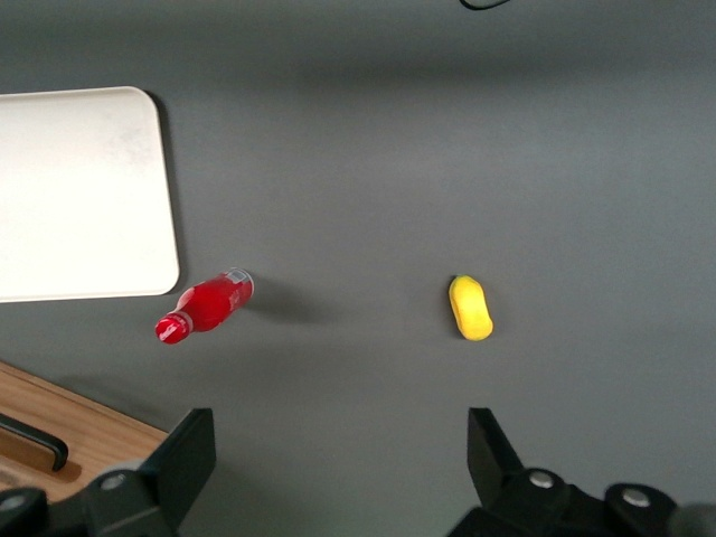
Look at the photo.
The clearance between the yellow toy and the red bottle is 0.251 metres.
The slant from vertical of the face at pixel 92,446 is 12°.
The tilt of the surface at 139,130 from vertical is 90°.
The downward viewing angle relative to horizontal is 80°.
